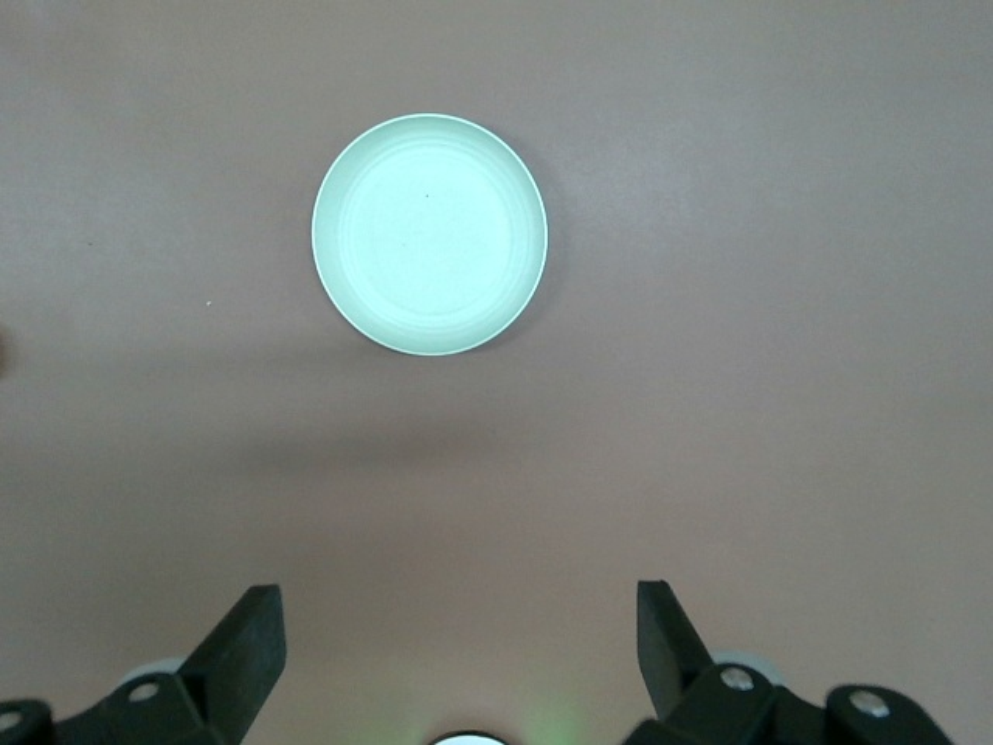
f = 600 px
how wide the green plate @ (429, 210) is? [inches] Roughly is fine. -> 9 in wide.
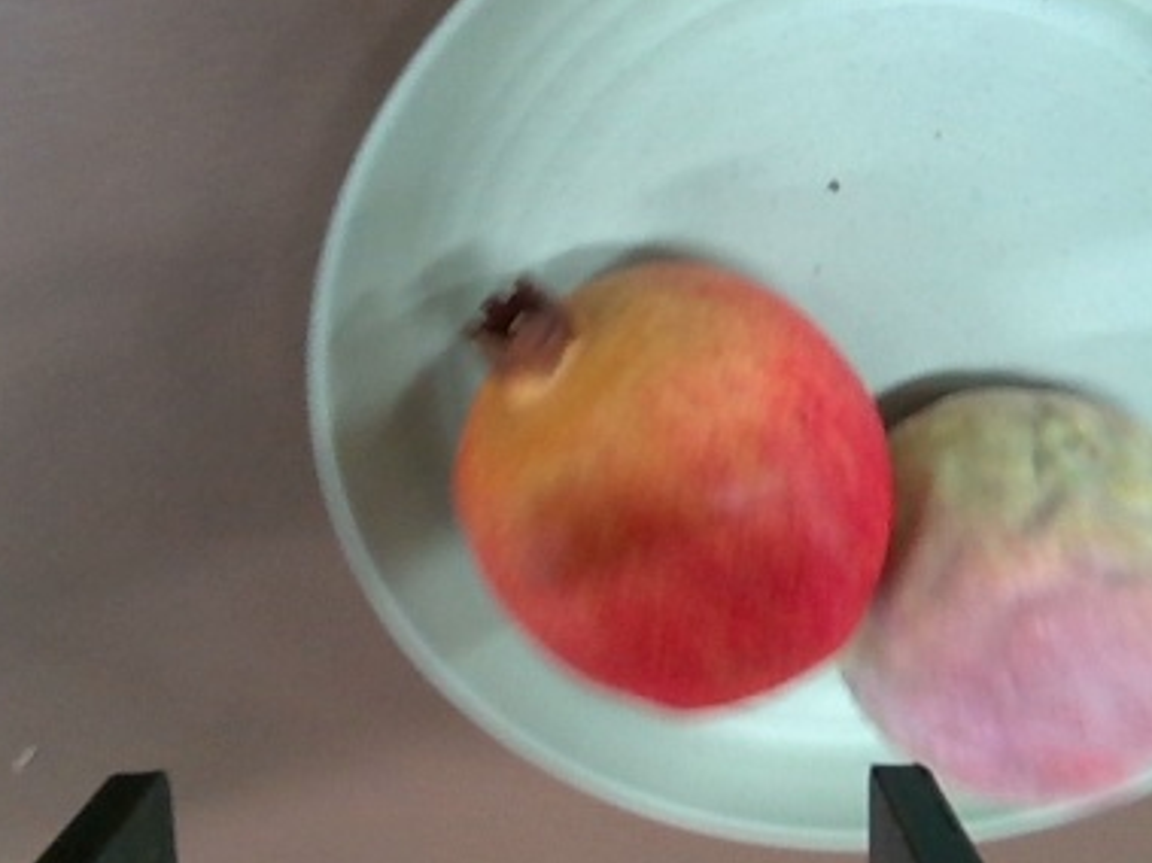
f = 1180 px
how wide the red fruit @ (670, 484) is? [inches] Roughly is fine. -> 3 in wide.
